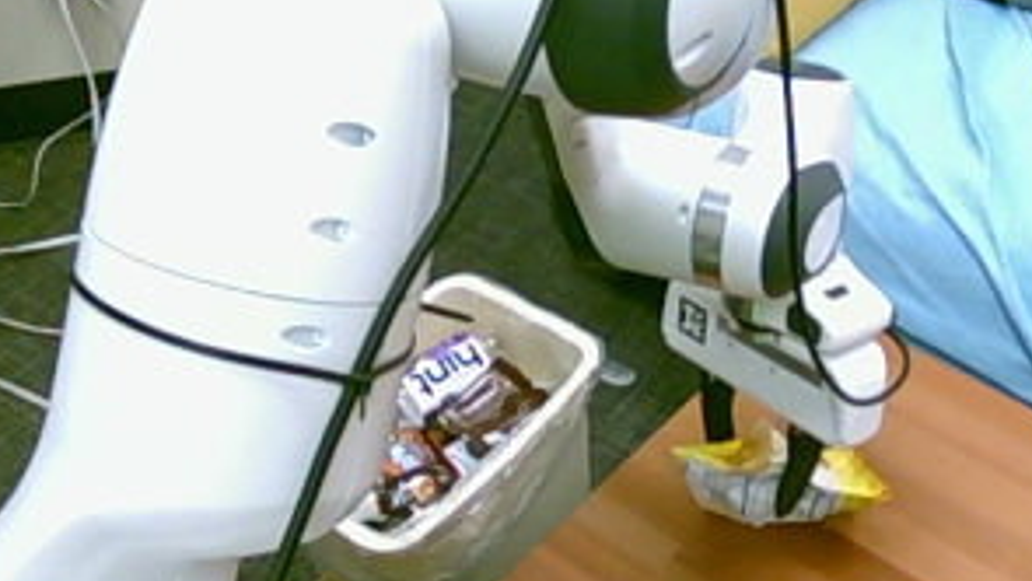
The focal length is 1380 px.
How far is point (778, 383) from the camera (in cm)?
100.8
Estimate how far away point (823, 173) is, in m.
0.866
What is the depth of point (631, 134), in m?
0.871
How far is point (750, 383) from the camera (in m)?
1.033
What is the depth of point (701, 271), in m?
0.872
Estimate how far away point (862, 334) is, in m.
0.949
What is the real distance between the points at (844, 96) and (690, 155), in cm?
12.1
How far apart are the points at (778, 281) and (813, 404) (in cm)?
15.3
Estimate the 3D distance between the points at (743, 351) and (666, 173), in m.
0.209
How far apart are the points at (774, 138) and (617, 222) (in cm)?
11.2
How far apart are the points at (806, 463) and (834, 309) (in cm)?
13.9
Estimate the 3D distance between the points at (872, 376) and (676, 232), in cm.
19.4
